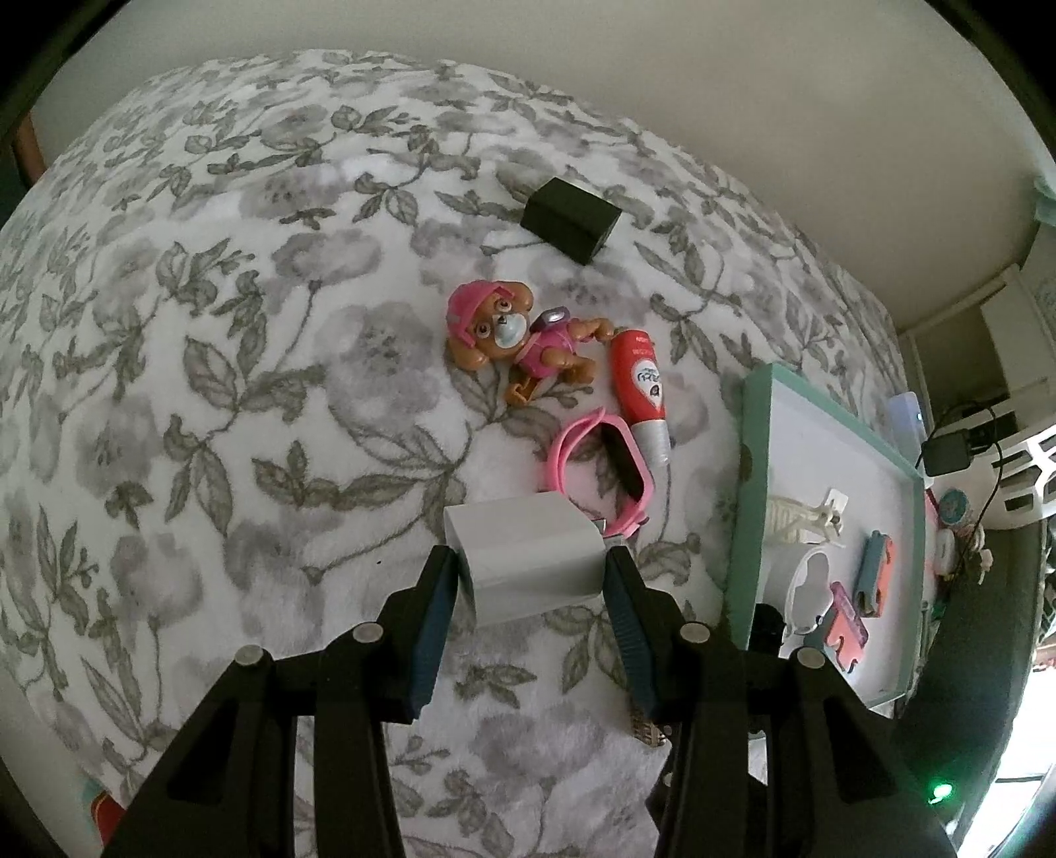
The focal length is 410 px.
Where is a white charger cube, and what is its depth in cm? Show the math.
Pixel: (533, 555)
Endpoints: (461, 567), (601, 536)
Span in pixels = √((601 - 461)² + (567 - 536)²) = 143 px
True span ≈ 4.1 cm
Distance from the camera = focal length · true span / span in pixels = 410 · 4.1 / 143 = 11.8 cm
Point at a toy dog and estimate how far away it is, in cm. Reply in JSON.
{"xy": [489, 326], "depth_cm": 17.9}
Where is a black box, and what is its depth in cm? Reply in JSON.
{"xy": [566, 216], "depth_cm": 21.3}
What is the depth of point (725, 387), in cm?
24.7
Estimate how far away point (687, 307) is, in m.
0.255
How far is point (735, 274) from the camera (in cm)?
27.4
